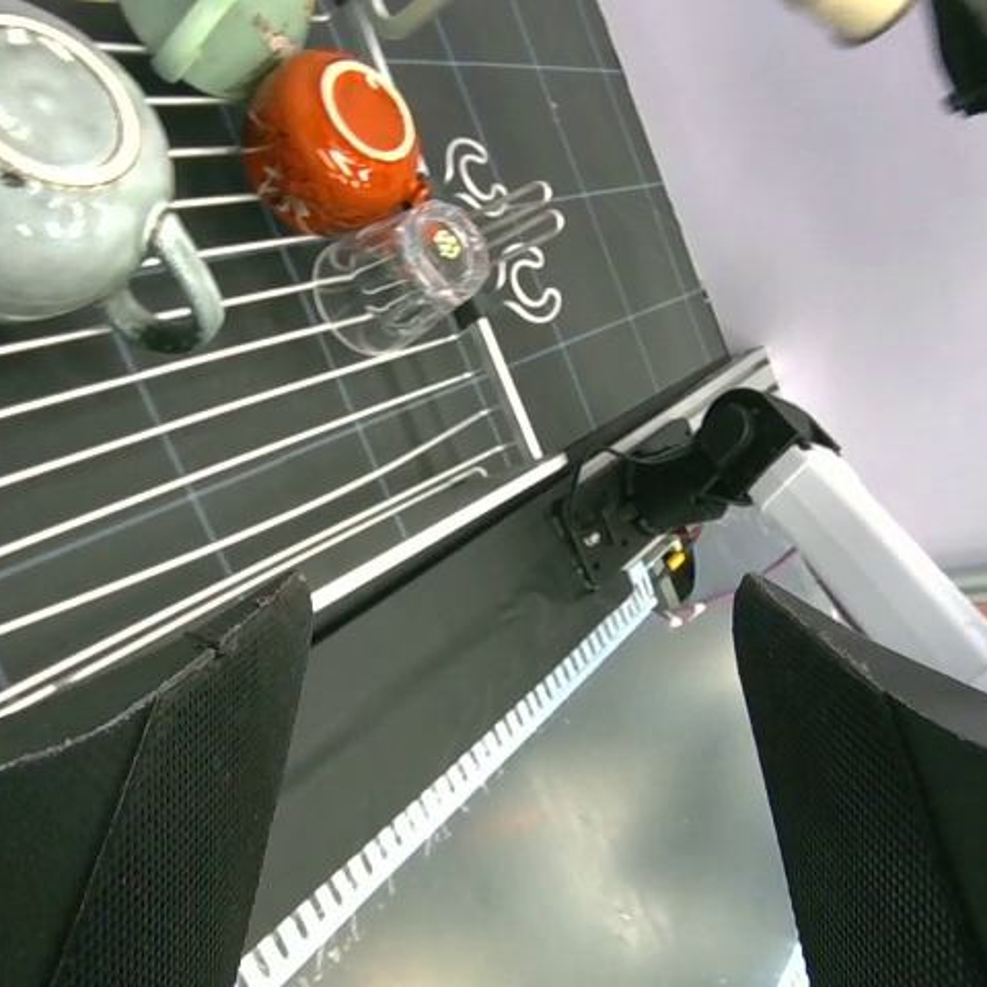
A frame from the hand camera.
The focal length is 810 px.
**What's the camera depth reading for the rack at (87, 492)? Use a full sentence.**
The camera is separated from the rack by 13.8 in.

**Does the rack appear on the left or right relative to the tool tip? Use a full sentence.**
Relative to the end effector, the rack falls on the left.

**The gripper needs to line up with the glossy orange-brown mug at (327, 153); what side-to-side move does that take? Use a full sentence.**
The horizontal offset in the image from the tool tip to the glossy orange-brown mug at (327, 153) is 3.5 in to the left.

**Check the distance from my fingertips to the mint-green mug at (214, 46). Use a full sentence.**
The separation between the fingertips and the mint-green mug at (214, 46) measures 13.1 in.

